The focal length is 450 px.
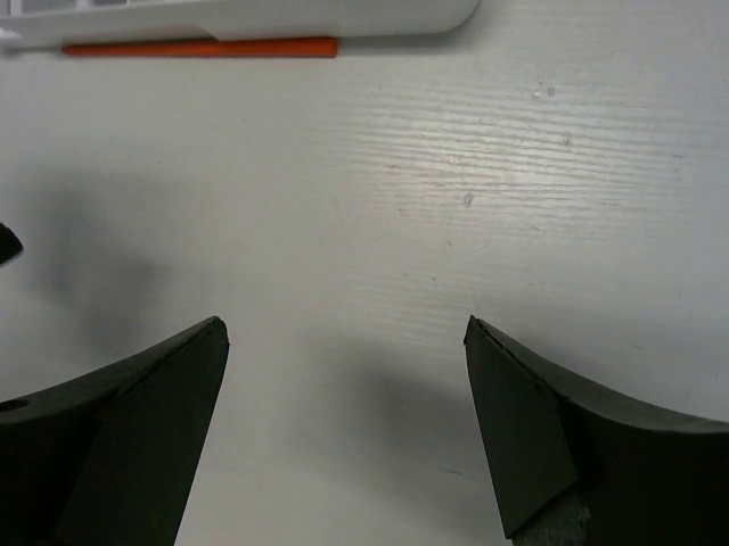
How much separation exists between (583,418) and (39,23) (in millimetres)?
325

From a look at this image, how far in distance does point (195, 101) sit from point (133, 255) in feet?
0.327

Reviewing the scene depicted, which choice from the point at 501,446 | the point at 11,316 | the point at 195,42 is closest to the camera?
the point at 501,446

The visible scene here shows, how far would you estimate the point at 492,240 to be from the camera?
199mm

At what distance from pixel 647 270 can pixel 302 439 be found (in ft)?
0.603

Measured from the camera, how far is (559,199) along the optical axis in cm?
18.8

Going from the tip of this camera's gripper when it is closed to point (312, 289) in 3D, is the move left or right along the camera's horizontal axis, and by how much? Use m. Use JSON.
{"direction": "left", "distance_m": 0.021}

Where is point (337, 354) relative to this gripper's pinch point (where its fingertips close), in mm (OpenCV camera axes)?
(-8, 22, 80)

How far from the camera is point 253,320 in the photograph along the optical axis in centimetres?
24.5

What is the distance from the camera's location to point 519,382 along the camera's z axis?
0.099 metres

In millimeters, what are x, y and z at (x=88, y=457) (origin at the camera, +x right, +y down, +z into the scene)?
(-47, 30, 74)

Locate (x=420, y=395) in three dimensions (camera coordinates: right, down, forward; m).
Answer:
(0.027, 0.056, 0.215)

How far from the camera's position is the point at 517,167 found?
19.3 cm

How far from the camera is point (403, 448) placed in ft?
0.723

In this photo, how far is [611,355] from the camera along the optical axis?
0.186m

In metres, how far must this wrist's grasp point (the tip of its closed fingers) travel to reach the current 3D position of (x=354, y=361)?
0.081

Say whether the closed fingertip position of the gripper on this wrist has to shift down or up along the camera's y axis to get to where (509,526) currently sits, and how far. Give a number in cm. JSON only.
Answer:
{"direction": "down", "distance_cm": 4.2}

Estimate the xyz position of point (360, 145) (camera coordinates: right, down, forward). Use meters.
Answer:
(-0.002, -0.066, 0.217)

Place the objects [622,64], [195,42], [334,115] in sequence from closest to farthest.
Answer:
[622,64]
[334,115]
[195,42]

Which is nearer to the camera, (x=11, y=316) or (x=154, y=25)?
(x=154, y=25)

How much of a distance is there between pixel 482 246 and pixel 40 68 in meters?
0.304

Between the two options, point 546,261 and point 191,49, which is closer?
point 546,261

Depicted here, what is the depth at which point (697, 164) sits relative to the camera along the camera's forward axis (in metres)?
0.171

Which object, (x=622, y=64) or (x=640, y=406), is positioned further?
(x=622, y=64)

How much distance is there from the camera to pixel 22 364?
315 mm

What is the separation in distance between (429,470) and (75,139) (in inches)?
11.44

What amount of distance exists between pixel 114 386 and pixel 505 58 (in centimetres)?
19.2
